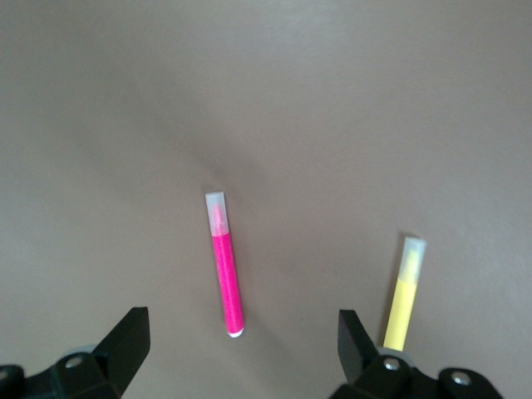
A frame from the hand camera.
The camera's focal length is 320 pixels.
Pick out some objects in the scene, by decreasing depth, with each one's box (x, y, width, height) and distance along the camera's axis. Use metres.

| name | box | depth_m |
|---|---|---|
| pink marker | [206, 192, 38, 145] | 0.275 |
| yellow marker | [383, 238, 43, 113] | 0.267 |

